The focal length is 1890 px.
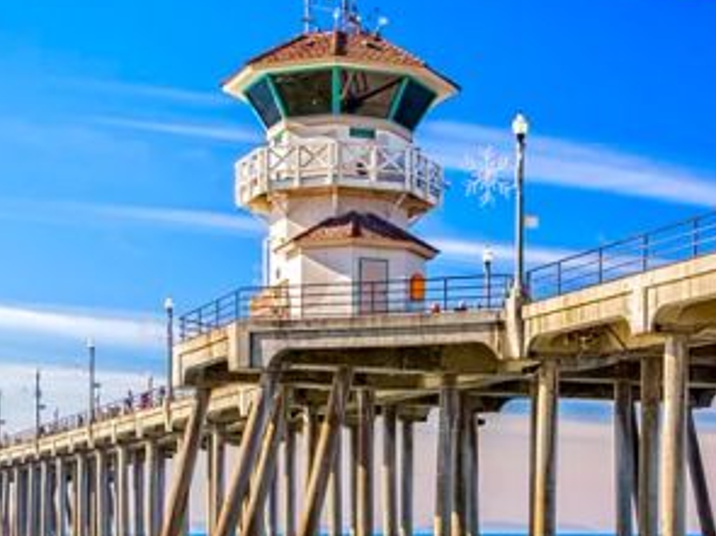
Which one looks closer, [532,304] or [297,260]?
[532,304]

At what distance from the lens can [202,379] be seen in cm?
4628

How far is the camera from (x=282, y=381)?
44.3 meters

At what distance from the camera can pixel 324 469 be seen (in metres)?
44.1

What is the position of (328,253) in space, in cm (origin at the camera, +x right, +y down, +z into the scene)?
(-72, -36, 4693)

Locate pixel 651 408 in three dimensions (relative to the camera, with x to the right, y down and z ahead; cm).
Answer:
(584, 280, 3733)

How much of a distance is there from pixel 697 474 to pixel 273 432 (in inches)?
458

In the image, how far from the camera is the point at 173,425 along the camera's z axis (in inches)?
2530

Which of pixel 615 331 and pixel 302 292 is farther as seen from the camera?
pixel 302 292

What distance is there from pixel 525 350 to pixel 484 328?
4.30ft

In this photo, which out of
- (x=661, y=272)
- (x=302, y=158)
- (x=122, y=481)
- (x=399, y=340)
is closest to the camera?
(x=661, y=272)

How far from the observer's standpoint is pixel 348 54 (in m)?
48.9

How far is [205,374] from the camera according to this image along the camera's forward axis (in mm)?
46022

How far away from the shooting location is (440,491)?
43.6m

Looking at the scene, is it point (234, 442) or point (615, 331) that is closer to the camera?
point (615, 331)

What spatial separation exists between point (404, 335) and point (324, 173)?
8979mm

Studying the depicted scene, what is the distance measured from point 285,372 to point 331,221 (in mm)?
4618

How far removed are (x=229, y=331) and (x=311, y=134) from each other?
875 cm

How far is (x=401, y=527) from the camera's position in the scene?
5714cm

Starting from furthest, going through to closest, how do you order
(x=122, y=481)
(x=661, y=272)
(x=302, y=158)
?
(x=122, y=481)
(x=302, y=158)
(x=661, y=272)

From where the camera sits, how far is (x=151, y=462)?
70.4 meters

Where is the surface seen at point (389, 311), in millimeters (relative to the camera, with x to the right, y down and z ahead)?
(716, 989, 42814)

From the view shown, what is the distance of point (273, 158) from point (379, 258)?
438cm
